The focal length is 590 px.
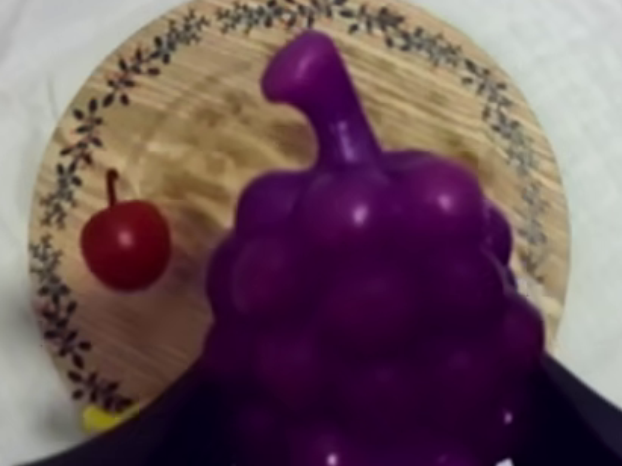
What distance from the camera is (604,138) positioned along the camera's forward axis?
1.178 ft

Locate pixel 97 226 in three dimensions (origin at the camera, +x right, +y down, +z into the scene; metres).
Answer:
(-0.112, -0.004, 0.294)

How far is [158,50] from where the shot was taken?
1.113 ft

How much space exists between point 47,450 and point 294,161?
235mm

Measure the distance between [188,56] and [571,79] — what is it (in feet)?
0.829

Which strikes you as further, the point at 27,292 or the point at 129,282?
the point at 27,292

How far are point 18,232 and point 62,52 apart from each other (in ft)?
0.390

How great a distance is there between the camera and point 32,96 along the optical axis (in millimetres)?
342

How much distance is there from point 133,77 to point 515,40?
0.249m

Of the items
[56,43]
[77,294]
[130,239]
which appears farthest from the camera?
[56,43]

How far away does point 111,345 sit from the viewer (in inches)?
12.63

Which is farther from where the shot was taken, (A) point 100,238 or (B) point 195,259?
(B) point 195,259

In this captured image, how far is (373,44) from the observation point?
347 mm

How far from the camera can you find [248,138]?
0.345 meters

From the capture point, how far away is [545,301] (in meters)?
0.332

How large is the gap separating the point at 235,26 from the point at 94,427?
9.80 inches

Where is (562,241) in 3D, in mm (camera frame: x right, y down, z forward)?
(154, 5, 337)

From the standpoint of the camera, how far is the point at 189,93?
0.343 m

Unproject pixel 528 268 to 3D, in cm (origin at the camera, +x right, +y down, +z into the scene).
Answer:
(13.1, 2.1, 33.5)

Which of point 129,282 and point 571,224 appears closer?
point 129,282

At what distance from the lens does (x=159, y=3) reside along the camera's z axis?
353 millimetres

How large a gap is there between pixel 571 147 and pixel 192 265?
0.826ft

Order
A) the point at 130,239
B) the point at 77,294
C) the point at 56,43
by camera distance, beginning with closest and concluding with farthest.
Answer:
1. the point at 130,239
2. the point at 77,294
3. the point at 56,43
